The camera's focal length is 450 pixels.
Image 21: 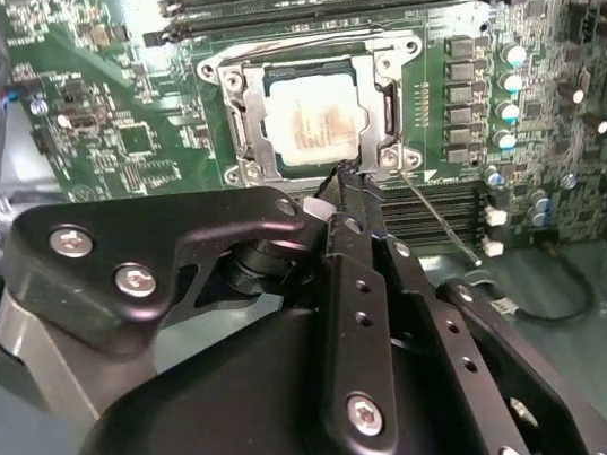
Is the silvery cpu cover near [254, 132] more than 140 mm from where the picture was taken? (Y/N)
Y.
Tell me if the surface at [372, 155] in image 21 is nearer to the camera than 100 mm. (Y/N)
N.
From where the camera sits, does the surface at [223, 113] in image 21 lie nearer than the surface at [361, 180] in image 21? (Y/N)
N.
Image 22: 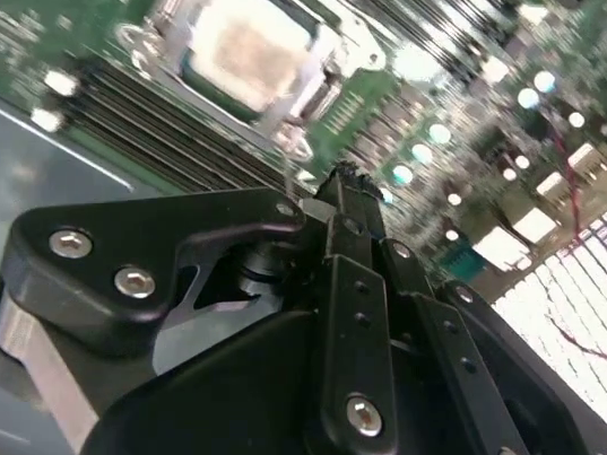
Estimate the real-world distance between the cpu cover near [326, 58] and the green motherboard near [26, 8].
Approximately 132 mm.
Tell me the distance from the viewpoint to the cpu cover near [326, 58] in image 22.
Approximately 192 mm.
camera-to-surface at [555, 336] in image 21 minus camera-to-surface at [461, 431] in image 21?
Approximately 135 mm.
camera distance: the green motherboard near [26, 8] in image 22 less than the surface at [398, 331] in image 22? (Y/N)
N.
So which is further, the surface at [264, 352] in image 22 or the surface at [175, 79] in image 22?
The surface at [175, 79] in image 22.
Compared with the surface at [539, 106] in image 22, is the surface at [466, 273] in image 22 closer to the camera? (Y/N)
N.
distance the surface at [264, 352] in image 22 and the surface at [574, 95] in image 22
Approximately 198 mm.
